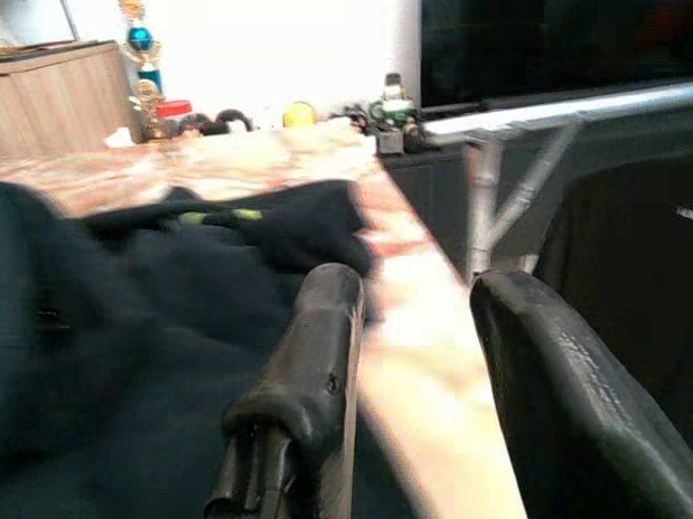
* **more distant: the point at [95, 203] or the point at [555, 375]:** The point at [95, 203]
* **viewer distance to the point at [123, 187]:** 56.3 cm
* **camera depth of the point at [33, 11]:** 110.7 cm
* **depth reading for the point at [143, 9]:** 116.5 cm
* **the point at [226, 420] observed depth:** 6.1 cm
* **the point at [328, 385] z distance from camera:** 6.3 cm
